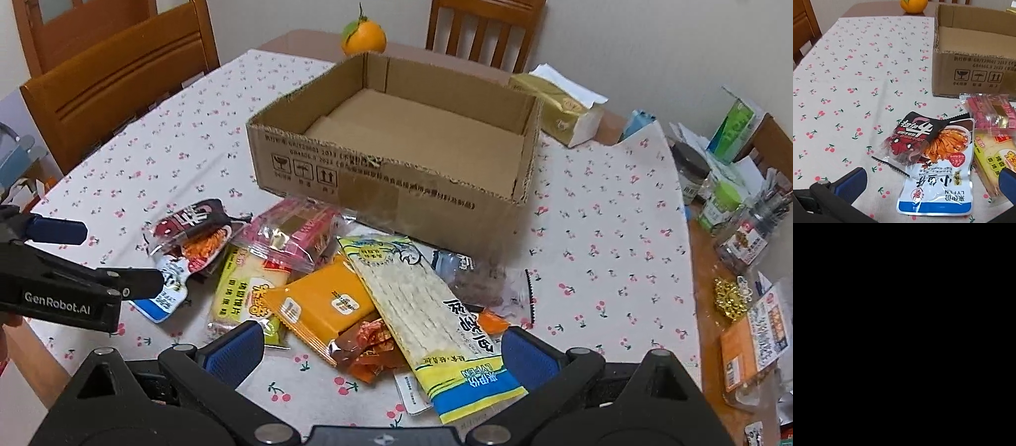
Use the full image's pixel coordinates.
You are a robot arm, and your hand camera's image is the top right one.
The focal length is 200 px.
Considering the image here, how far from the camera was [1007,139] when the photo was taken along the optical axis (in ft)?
0.720

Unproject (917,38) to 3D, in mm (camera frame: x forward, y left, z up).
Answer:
(438, -25, 166)

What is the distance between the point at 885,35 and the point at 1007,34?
0.305m

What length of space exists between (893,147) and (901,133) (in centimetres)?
2.1

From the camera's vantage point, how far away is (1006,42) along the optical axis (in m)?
0.410

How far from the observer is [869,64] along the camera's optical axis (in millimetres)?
368

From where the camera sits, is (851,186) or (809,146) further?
(809,146)

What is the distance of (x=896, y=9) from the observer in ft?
1.930

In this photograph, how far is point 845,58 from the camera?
1.281 ft

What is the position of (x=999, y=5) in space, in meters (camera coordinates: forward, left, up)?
(1.163, -0.634, 0.758)

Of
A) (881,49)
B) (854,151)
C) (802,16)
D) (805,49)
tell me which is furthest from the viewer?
(805,49)

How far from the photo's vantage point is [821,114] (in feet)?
0.947

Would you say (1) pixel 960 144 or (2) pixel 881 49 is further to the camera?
(2) pixel 881 49

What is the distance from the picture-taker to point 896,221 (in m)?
0.182

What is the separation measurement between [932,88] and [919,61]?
97 millimetres

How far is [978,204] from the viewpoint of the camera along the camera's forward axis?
0.613 feet

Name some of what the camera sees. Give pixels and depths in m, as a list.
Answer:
- dark red packet (914, 140): 0.224 m
- white-and-blue pouch (938, 186): 0.187 m
- pink packet (993, 113): 0.228 m
- empty cardboard box (1006, 75): 0.255 m
- tangerine (913, 0): 0.516 m

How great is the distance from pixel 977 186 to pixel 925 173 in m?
0.061
